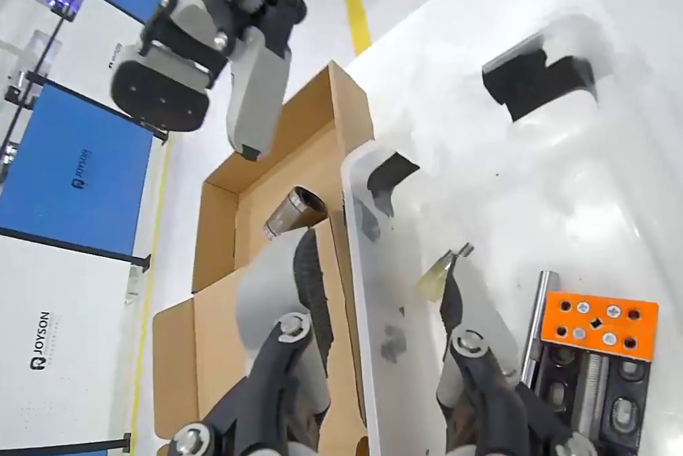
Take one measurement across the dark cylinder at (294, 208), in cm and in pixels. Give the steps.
True size ≈ 6.9 cm
Endpoints: (270, 215), (322, 201)
Apparent size = sqrt((322 - 270)^2 + (215 - 201)^2) = 54 px
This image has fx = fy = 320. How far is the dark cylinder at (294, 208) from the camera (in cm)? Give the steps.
Distance from the camera = focal length * true size / apparent size = 320 * 6.9 / 54 = 40.9 cm
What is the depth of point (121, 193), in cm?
278.0
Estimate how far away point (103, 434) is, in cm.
221.7
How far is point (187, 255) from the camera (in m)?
2.33
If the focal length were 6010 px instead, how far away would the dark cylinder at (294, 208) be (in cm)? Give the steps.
Distance from the camera = focal length * true size / apparent size = 6010 * 6.9 / 54 = 767.9 cm
